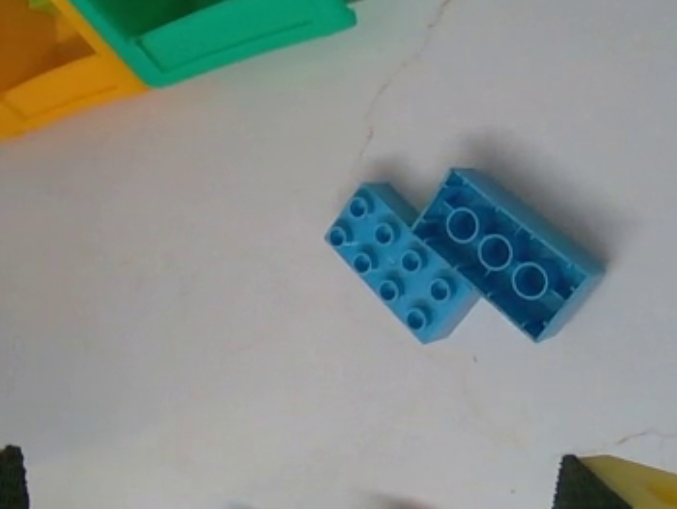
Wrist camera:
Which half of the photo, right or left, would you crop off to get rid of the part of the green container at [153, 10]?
left
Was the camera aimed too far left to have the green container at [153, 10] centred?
no
